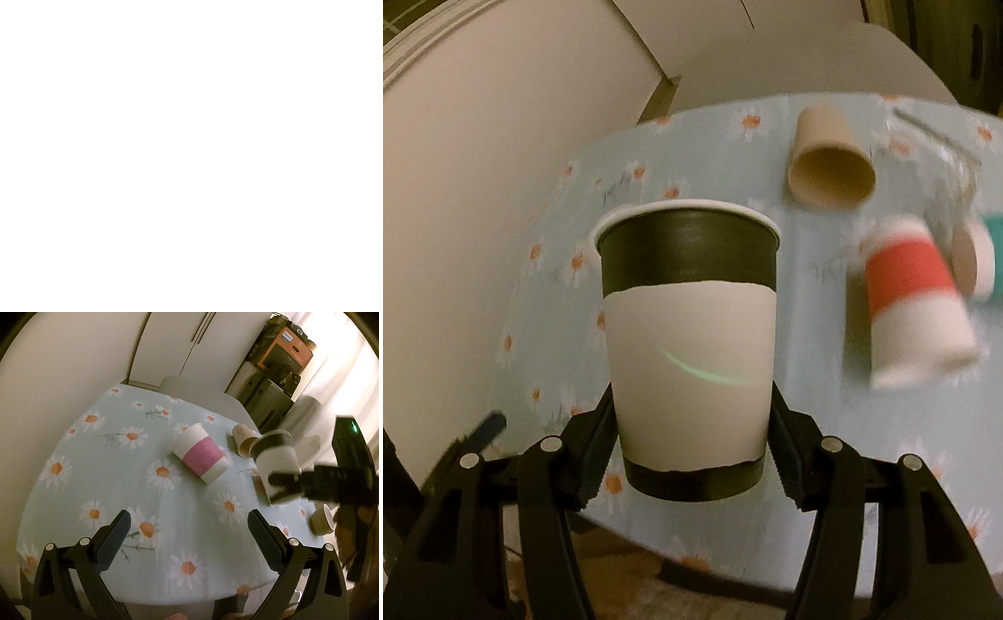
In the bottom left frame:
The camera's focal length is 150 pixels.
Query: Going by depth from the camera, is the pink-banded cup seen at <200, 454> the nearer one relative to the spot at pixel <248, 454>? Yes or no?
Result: yes
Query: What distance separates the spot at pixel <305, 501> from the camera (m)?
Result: 0.393 meters
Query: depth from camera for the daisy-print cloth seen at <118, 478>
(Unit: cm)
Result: 20.1 centimeters
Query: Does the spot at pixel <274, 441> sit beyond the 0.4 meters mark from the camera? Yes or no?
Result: no
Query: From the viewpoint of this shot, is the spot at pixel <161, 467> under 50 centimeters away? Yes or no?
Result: yes
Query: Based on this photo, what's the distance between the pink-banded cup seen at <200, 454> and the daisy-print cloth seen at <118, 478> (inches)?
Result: 5.2 inches
